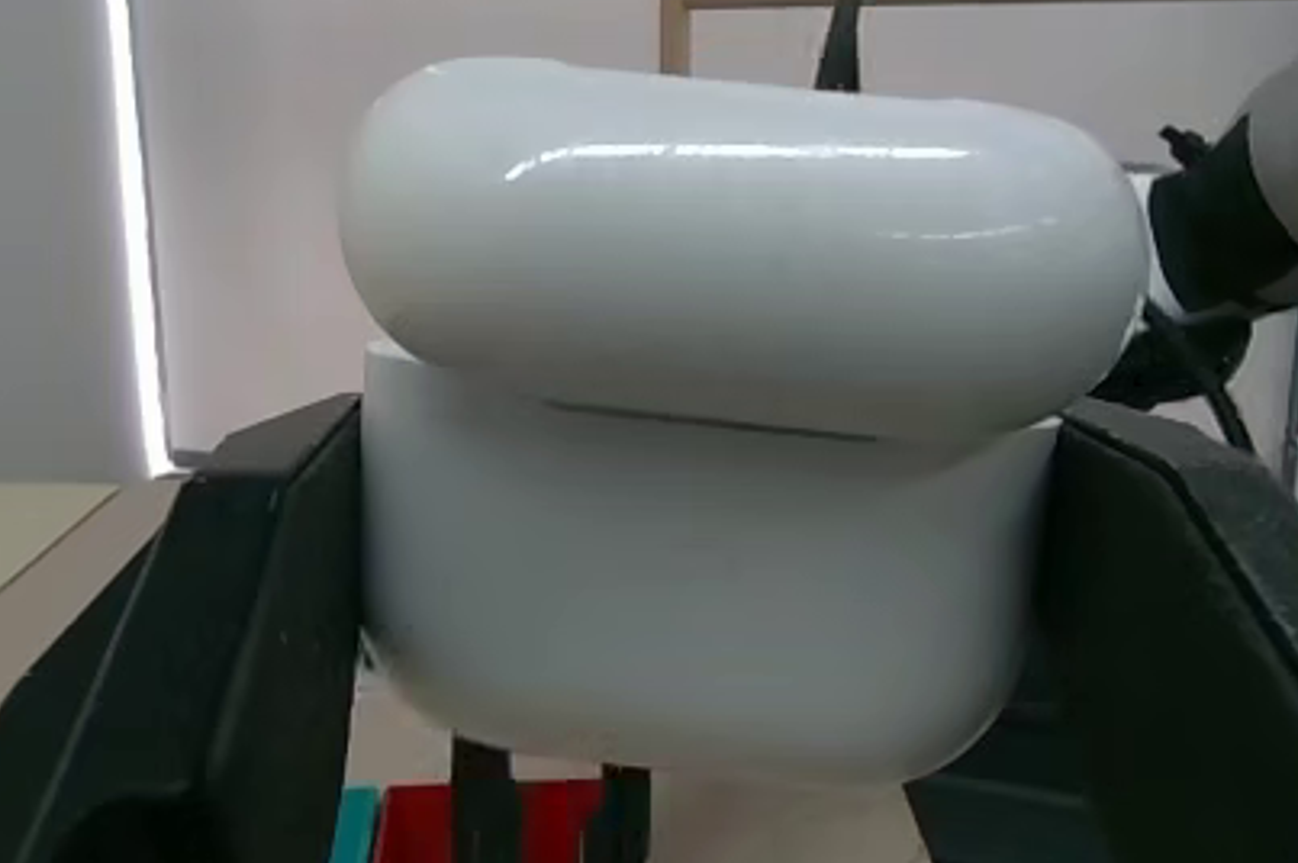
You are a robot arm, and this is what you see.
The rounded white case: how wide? I'd say 2.0 inches.
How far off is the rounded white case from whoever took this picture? It's about 3.5 inches away.
